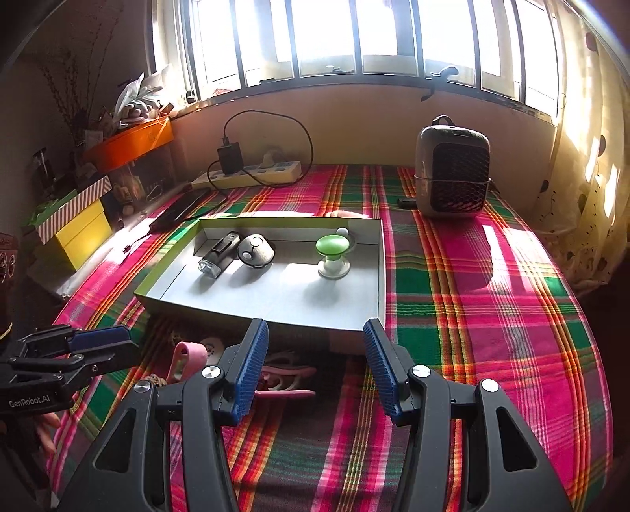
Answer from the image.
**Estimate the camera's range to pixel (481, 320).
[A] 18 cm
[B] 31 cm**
A

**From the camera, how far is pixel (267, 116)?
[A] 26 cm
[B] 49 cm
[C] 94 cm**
B

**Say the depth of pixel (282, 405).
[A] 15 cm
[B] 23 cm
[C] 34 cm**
A

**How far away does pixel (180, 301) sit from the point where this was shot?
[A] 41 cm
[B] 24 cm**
B

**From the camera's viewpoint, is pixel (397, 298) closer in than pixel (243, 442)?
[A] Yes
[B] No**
B

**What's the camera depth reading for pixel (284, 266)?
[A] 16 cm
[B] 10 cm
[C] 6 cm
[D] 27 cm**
D

